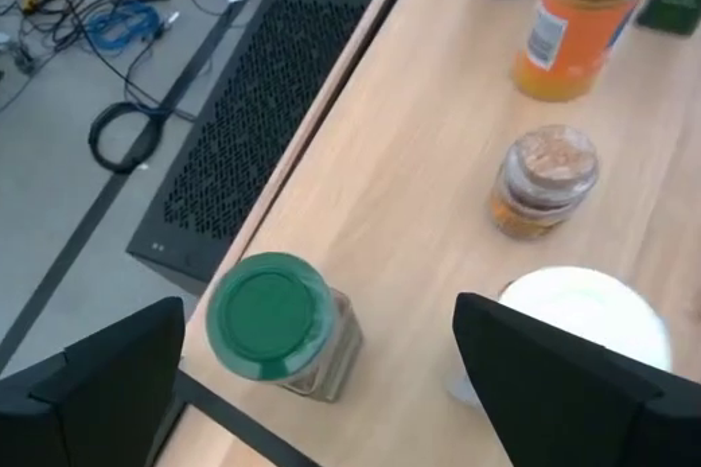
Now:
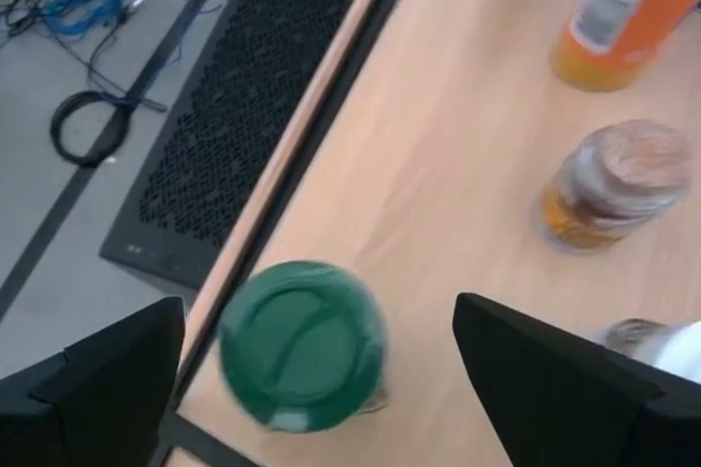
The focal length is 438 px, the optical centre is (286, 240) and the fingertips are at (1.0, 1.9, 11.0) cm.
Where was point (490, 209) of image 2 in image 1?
[448, 203]
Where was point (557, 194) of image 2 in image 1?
[498, 189]
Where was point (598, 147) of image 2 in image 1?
[520, 148]
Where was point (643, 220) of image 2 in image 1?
[568, 208]
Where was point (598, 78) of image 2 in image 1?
[545, 90]
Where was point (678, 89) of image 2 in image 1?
[623, 100]
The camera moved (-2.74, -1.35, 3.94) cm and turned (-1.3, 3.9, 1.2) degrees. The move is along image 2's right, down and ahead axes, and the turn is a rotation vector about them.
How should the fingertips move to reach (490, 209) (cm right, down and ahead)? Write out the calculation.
In image 1: (448, 203)
Lens distortion: small
Without the rotation = (448, 203) rotated by (1.3, -3.9, -1.2) degrees = (414, 191)
Disparity in x = 414 − 490 = -76 px
Pixels from centre = 414 − 286 = 128 px
Depth = (focal length × move right − pixels from centre × move ahead) / disparity = (438 × (-2.74) − 128 × 3.94) / (-76) = (-1200.12 − 504.32) / (-76) = -1704.44 / (-76) = 22.4 cm
Right of the camera = (x − centre x) × depth / focal length = (490 − 286) × 22.4 / 438 = 10.4 cm
Down from the camera = (y − centre y) × depth / focal length = (209 − 240) × 22.4 / 438 = -1.6 cm
From the fingertips = (right, down, depth) − fingertips = (10.4, -1.6, 22.4) − (1.0, 1.9, 11.0) = (9.4, -3.5, 11.4) cm
Is that point where the fingertips would close? no
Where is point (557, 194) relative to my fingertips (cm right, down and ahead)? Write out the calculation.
In image 1: (498, 189)
Lens distortion: small
Without the rotation = (498, 189) rotated by (1.3, -3.9, -1.2) degrees = (462, 177)
Disparity in x = 462 − 557 = -95 px
Pixels from centre = 462 − 286 = 176 px
Depth = (focal length × move right − pixels from centre × move ahead) / disparity = (438 × (-2.74) − 176 × 3.94) / (-95) = (-1200.12 − 693.44) / (-95) = -1893.56 / (-95) = 19.9 cm
Right of the camera ≈ 12.5 cm
Down from the camera ≈ -2.1 cm
From the fingertips = (right, down, depth) − fingertips = (12.5, -2.1, 19.9) − (1.0, 1.9, 11.0) = (11.5, -4.0, 8.9) cm
Is that point where the fingertips would close? no
